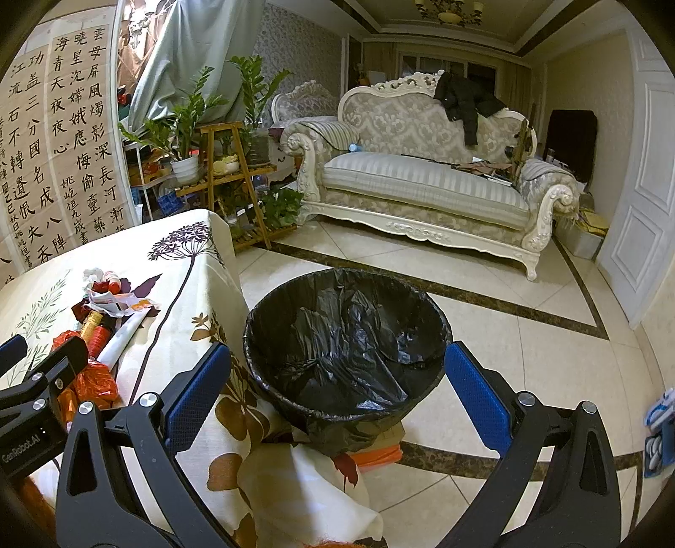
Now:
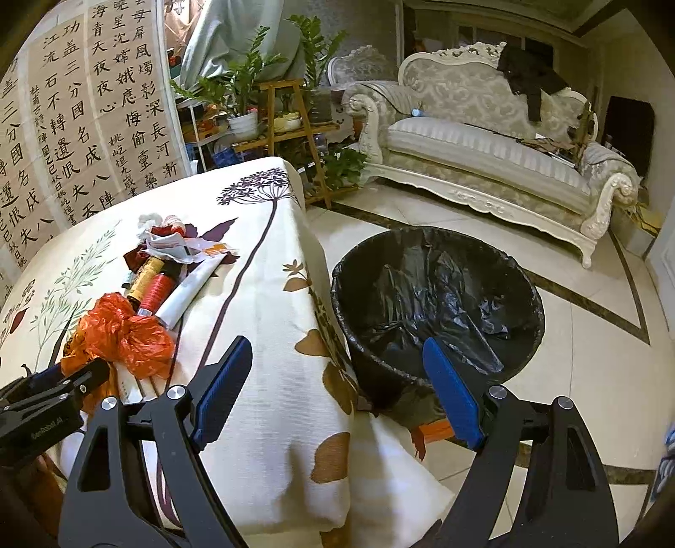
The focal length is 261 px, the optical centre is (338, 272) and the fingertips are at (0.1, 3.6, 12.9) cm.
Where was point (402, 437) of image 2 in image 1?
[321, 464]
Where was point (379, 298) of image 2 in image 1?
[298, 338]
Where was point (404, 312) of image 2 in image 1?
[321, 351]
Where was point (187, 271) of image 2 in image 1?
[121, 323]
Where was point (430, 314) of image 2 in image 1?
[344, 351]
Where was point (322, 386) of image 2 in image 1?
[214, 416]
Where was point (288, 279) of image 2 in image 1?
[194, 330]
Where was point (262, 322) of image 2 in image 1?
[174, 366]
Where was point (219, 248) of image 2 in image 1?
[144, 304]
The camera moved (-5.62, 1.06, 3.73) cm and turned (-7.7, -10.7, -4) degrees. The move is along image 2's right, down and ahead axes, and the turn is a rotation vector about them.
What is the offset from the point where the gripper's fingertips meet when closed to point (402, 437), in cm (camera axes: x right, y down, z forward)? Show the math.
Same point in image 1: (321, 464)
Lens distortion: too large to triangulate
Depth by eye: about 25.3 cm
Right of the camera: about 7.4 cm
Down from the camera: about 19.3 cm
Offset = (right, down, depth) - fingertips = (7.4, 19.3, 25.3) - (0.1, 3.6, 12.9) = (7.3, 15.7, 12.4) cm
Between the fingers? no
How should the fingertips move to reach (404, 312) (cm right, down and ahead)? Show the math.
Same point in image 1: (321, 351)
Lens distortion: too large to triangulate
Depth by eye: about 37.2 cm
Right of the camera: about 9.8 cm
Down from the camera: about 6.0 cm
Offset = (right, down, depth) - fingertips = (9.8, 6.0, 37.2) - (0.1, 3.6, 12.9) = (9.7, 2.4, 24.3) cm
Between the fingers? no
